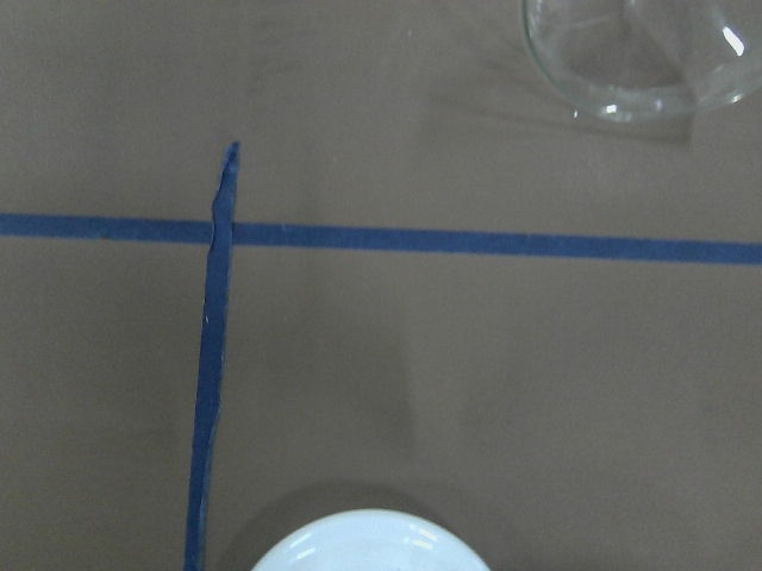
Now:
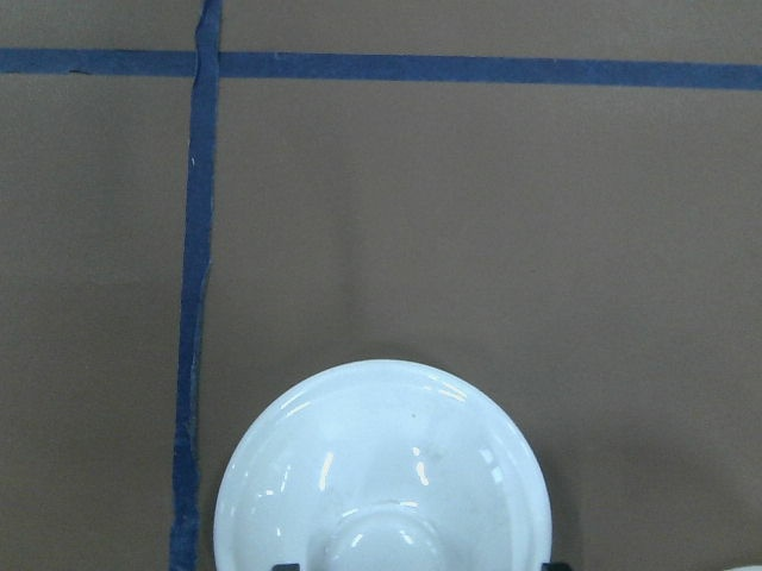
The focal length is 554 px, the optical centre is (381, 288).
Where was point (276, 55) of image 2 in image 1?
[283, 226]
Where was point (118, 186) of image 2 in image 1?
[140, 341]
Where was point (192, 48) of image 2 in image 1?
[209, 218]
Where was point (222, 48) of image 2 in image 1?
[235, 219]
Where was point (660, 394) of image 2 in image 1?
[618, 540]
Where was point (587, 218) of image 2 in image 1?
[555, 378]
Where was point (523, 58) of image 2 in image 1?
[501, 233]
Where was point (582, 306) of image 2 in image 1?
[550, 458]
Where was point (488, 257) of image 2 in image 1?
[467, 412]
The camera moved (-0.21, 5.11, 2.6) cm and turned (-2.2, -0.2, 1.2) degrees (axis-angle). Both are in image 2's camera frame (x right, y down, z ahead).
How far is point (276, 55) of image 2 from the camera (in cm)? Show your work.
Match in image 1: (283, 226)
Lens distortion: small
Without the rotation = (283, 226) rotated by (2.2, 0.2, -1.2) degrees = (283, 206)
Parallax in y = 206 - 55 = 151 px
Pixels from centre = 206 - 288 = -82 px
Depth = (focal length · move down - pixels from centre · move ahead) / parallax = (554 · 5.11 - (-82) · 2.6) / 151 = (2830.94 - (-213.2)) / 151 = 3044.14 / 151 = 20.2 cm
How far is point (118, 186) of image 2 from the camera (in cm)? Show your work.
Match in image 1: (140, 341)
Lens distortion: small
Without the rotation = (140, 341) rotated by (2.2, 0.2, -1.2) degrees = (144, 325)
Parallax in y = 325 - 186 = 139 px
Pixels from centre = 325 - 288 = 37 px
Depth = (focal length · move down - pixels from centre · move ahead) / parallax = (554 · 5.11 - 37 · 2.6) / 139 = (2830.94 - 96.2) / 139 = 2734.74 / 139 = 19.7 cm
